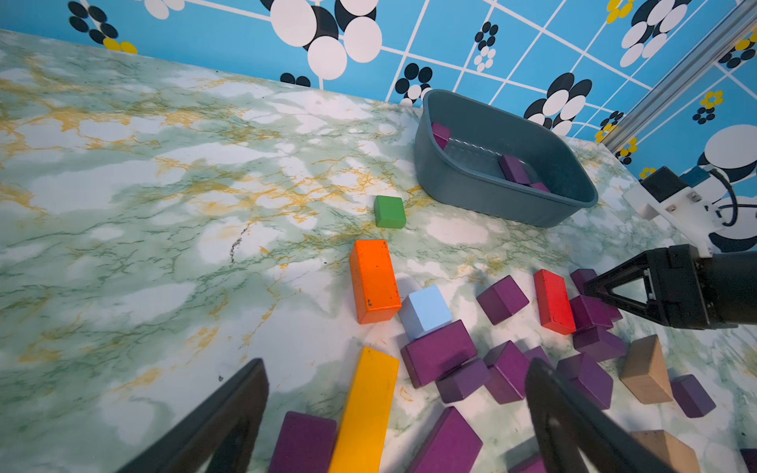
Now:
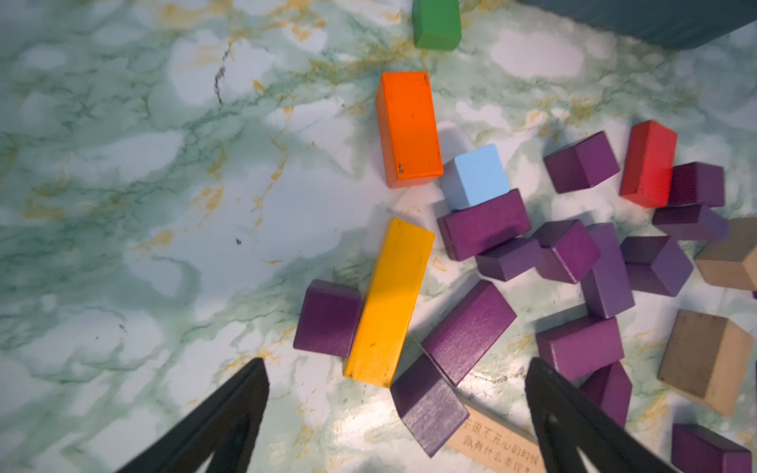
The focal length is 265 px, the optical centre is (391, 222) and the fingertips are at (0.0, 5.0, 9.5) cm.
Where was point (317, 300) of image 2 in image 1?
[294, 427]
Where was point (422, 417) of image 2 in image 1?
out of view
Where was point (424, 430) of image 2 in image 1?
out of view
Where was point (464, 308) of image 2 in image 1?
[432, 438]
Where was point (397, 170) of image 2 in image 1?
[366, 304]
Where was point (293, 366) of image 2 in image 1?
out of view
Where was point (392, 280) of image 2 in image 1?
[363, 409]
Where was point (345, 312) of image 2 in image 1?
[318, 450]
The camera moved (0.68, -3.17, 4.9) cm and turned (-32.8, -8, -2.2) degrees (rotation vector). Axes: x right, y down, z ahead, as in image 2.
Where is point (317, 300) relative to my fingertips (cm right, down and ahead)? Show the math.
Same point in image 1: (294, 427)
Lens distortion: small, but non-square pixels can throw off triangulation
Depth ≈ 13.7 cm
Right of the camera ≈ -3.8 cm
Down from the camera ≈ 3.8 cm
From the fingertips = (right, down, depth) - fingertips = (-3.8, 3.8, 13.7) - (0.0, 5.0, 9.5) = (-3.8, -1.2, 4.2) cm
Is that point where the fingertips would close? no
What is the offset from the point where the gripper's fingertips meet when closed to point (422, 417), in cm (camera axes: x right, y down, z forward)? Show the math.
Same point in image 1: out of view, so can't triangulate
Depth ≈ 14.5 cm
Right of the camera ≈ 1.7 cm
Down from the camera ≈ 10.0 cm
From the fingertips = (right, down, depth) - fingertips = (1.7, 10.0, 14.5) - (0.0, 5.0, 9.5) = (1.7, 5.0, 5.0) cm
Is that point where the fingertips would close? no
